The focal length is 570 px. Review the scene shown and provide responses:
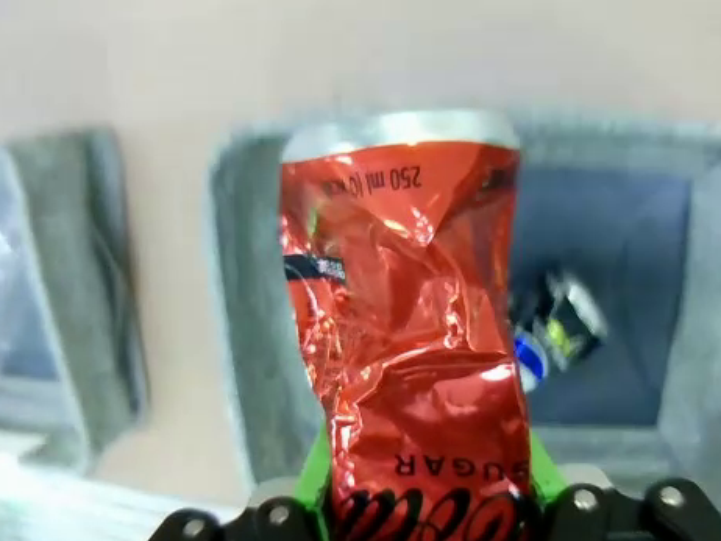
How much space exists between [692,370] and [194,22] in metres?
0.375

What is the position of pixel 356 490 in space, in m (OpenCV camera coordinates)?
(-0.001, 0.045, 0.110)

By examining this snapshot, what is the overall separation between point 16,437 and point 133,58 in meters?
0.293

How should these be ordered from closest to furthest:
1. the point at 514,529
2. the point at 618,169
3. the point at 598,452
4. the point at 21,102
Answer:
the point at 514,529 → the point at 618,169 → the point at 598,452 → the point at 21,102

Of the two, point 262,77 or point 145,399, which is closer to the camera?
point 262,77

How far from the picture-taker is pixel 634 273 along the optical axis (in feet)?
0.977

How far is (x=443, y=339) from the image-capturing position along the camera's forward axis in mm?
113

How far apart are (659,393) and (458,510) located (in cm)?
25.9

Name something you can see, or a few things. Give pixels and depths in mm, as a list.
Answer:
- dark can [561, 323]: 282 mm
- crushed red can [404, 373]: 113 mm

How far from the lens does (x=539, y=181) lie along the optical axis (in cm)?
30.1

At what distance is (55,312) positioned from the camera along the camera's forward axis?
11.32 inches

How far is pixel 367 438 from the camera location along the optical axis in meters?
0.111

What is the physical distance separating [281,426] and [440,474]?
0.239 meters

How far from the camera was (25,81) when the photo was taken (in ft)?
1.198

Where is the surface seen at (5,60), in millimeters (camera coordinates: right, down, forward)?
(-282, -168, 366)

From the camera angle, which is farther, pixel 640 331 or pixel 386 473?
pixel 640 331

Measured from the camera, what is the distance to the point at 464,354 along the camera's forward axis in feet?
0.369

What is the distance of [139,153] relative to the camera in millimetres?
357
